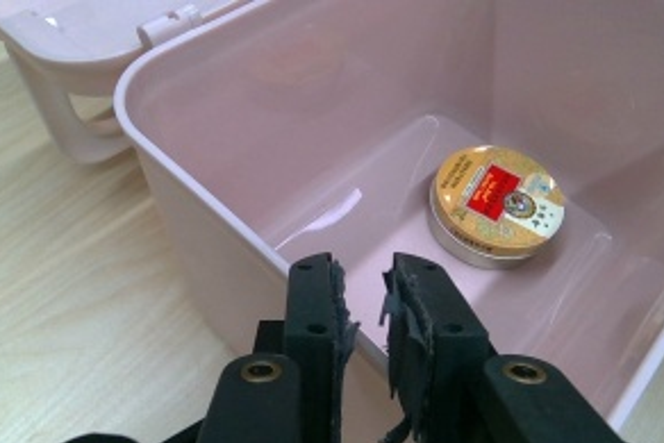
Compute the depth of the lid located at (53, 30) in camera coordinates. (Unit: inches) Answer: 7.0 in.
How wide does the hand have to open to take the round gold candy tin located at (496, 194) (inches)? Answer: 2.8 in.
